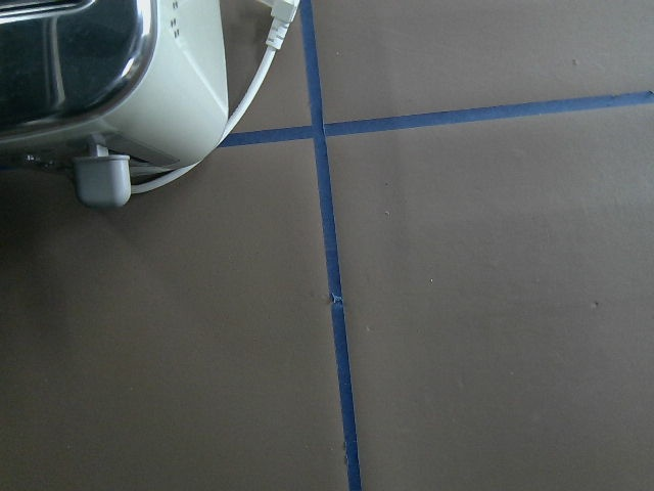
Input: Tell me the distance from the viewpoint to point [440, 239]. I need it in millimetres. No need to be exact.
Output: 378
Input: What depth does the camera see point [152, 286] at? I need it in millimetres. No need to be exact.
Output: 377
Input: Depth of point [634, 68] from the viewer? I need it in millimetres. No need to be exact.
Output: 374
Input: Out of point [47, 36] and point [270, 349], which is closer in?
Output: point [47, 36]
